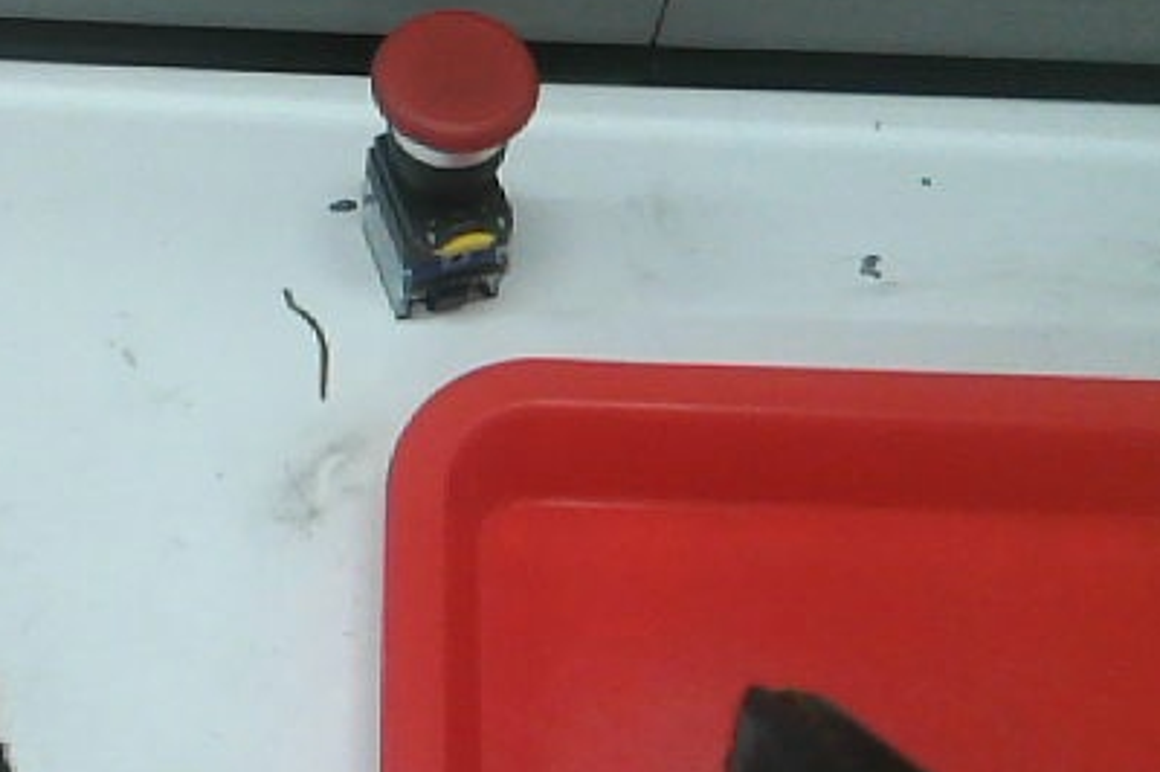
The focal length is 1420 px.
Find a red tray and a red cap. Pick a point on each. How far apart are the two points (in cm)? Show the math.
Red tray: at (1048, 579), depth ≈ 34.7 cm
Red cap: at (450, 76), depth ≈ 31.9 cm
Gap across the image ≈ 18.6 cm
Depth gap = 34.7 − 31.9 = 2.8 cm
Straight-line distance = √(gap across the image² + depth gap²) = √(18.6² + 2.8²) = 18.8 cm
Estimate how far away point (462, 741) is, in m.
0.306
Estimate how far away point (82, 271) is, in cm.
37.9
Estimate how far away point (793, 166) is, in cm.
40.8
